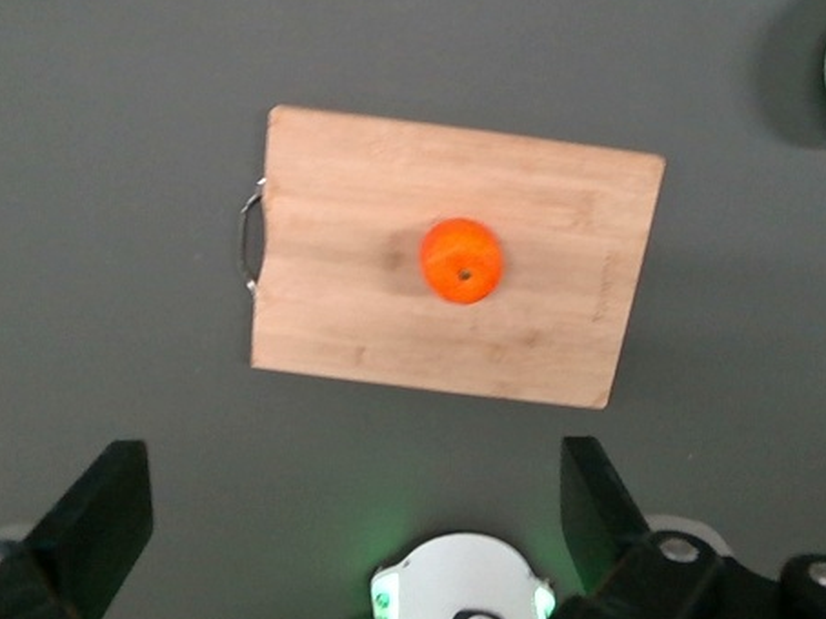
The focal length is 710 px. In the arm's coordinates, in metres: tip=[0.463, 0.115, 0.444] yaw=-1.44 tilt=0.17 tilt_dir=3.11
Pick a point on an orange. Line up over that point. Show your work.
Orange: pixel (459, 246)
Going straight down, the gripper lands at: (403, 160)
Offset right in the picture: about 0.044 m
Offset up in the picture: about -0.060 m
Picture right, in the arm's axes = (cos(yaw), sin(yaw)) = (cos(-1.44), sin(-1.44)) = (0.130, -0.991)
Picture up, in the arm's axes = (-sin(yaw), cos(yaw)) = (0.991, 0.130)
Move = offset right * picture right + offset up * picture up = 0.044 * (0.130, -0.991) + (-0.060) * (0.991, 0.130) = (-0.054, -0.051) m
Target = tip + move = (0.463, 0.115) + (-0.054, -0.051) = (0.409, 0.064) m
Distance to move = sqrt((-0.054)^2 + (-0.051)^2) = 0.074 m
Already lined up (within 0.02 m)? 0.074 >= 0.02, so no
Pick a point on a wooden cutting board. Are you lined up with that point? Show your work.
Wooden cutting board: pixel (357, 186)
Going straight down, the gripper lands at: (403, 160)
Offset right in the picture: about -0.039 m
Offset up in the picture: about -0.022 m
Picture right, in the arm's axes = (cos(yaw), sin(yaw)) = (cos(-1.44), sin(-1.44)) = (0.130, -0.991)
Picture up, in the arm's axes = (-sin(yaw), cos(yaw)) = (0.991, 0.130)
Move = offset right * picture right + offset up * picture up = -0.039 * (0.130, -0.991) + (-0.022) * (0.991, 0.130) = (-0.027, 0.036) m
Target = tip + move = (0.463, 0.115) + (-0.027, 0.036) = (0.436, 0.151) m
Distance to move = sqrt((-0.027)^2 + 0.036^2) = 0.045 m
Lined up (within 0.02 m)? 0.045 >= 0.02, so no
